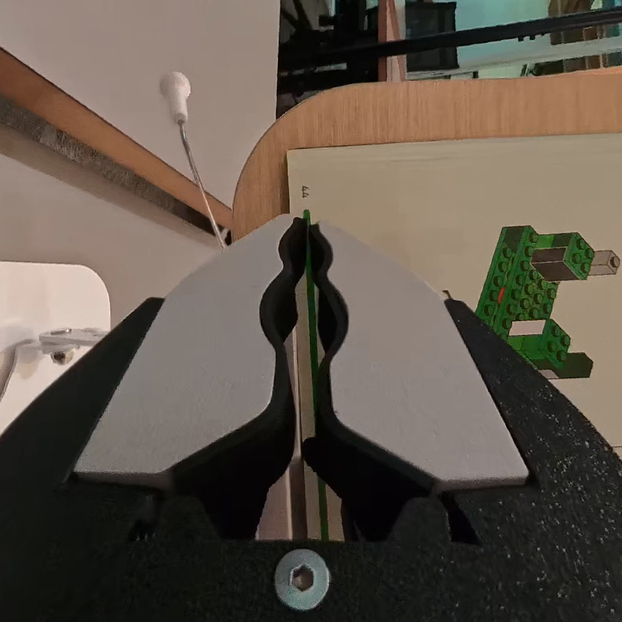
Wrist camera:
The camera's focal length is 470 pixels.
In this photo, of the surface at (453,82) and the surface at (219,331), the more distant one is the surface at (453,82).
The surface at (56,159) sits 26.3cm from the camera.
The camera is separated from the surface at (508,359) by 8.4cm.
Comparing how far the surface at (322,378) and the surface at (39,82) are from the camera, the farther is the surface at (39,82).
